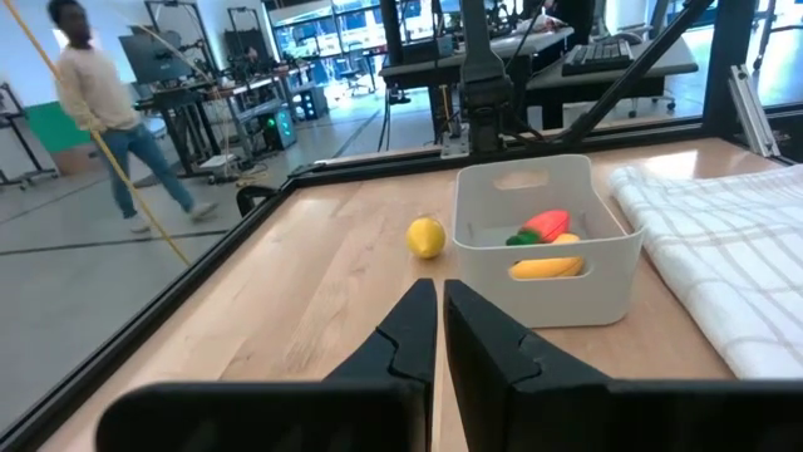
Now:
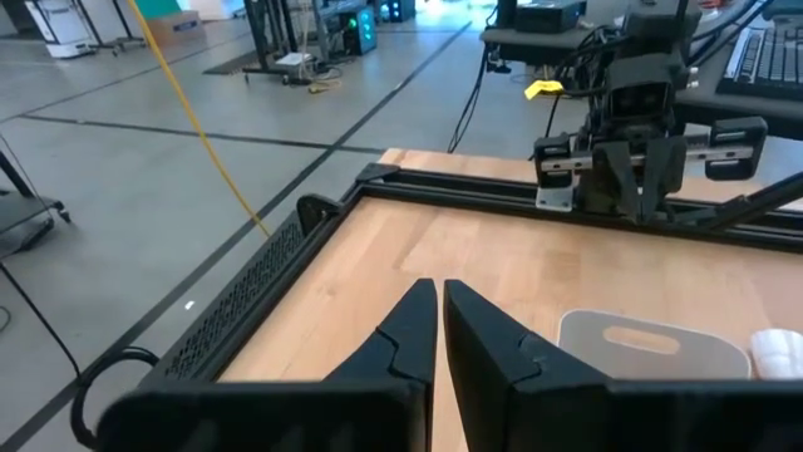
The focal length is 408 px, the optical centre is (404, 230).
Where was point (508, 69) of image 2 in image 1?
[408, 99]
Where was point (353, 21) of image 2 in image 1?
[271, 121]
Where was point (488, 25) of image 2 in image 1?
[384, 67]
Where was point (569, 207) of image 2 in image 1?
[467, 153]
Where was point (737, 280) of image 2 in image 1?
[596, 166]
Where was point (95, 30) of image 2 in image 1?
[1, 169]
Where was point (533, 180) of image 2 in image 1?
[437, 150]
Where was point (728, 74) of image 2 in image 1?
[566, 63]
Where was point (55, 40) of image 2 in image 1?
out of view
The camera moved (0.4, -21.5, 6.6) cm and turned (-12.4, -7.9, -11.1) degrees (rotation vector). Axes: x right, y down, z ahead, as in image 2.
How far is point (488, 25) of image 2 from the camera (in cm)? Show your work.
Same point in image 1: (384, 67)
Lens distortion: small
Corrected for the turn = (384, 67) rotated by (12.4, 7.9, 11.1) degrees = (487, -44)
Shift in y = -44 - 25 = -69 px
Pixels from centre = -44 - 230 = -274 px
Depth = (focal length * move down - pixels from centre * move ahead) / shift = (408 * (-21.5) - (-274) * 6.6) / (-69) = (-8772 - (-1808.4)) / (-69) = -6963.6 / (-69) = 100.9 cm
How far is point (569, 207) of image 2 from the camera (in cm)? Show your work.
Same point in image 1: (467, 153)
Lens distortion: small
Corrected for the turn = (467, 153) rotated by (12.4, 7.9, 11.1) degrees = (557, 73)
Shift in y = 73 - 207 = -134 px
Pixels from centre = 73 - 230 = -157 px
Depth = (focal length * move down - pixels from centre * move ahead) / shift = (408 * (-21.5) - (-157) * 6.6) / (-134) = (-8772 - (-1036.2)) / (-134) = -7735.8 / (-134) = 57.7 cm
